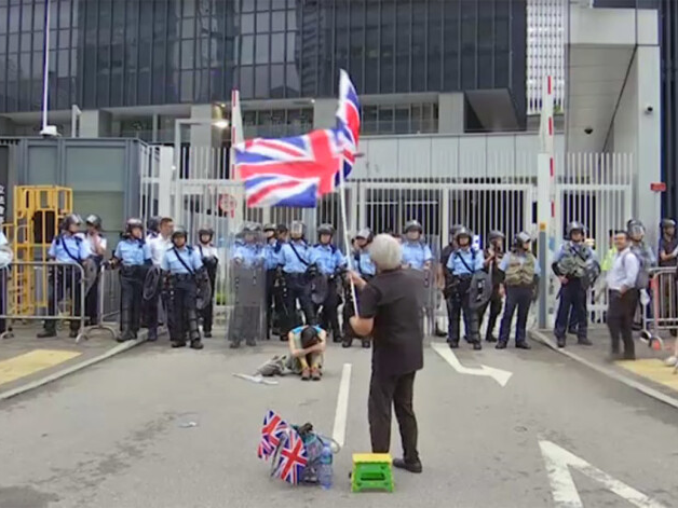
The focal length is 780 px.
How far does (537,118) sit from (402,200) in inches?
1311

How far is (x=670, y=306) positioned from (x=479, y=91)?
29230mm

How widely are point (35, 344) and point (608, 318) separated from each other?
877 cm

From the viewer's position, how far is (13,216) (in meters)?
15.3

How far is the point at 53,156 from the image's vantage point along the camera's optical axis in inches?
614

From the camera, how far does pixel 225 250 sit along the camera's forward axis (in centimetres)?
1459

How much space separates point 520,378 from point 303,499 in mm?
5316

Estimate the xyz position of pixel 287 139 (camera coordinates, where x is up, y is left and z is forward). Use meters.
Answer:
(1.17, 0.53, 7.99)

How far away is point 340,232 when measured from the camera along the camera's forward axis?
16281mm

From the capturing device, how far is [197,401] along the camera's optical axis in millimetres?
8378

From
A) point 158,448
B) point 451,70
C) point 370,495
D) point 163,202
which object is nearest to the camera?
point 370,495

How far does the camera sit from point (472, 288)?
12.5m

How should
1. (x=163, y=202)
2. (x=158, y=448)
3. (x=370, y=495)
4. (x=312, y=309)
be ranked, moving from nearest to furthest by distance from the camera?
1. (x=370, y=495)
2. (x=158, y=448)
3. (x=312, y=309)
4. (x=163, y=202)

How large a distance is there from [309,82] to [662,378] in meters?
34.6

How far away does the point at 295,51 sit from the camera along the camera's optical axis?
4236 centimetres

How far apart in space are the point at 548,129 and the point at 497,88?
2667cm

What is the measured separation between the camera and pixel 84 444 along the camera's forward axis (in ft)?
21.7

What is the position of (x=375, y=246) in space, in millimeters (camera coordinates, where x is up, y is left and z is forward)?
(56, -270, 5815)

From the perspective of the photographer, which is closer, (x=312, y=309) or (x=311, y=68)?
(x=312, y=309)

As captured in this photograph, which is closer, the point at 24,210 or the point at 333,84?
the point at 24,210

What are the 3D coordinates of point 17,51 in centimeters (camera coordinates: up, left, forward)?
(1214, 1921, 4673)

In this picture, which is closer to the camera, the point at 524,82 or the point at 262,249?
the point at 262,249

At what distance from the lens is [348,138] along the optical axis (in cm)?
791
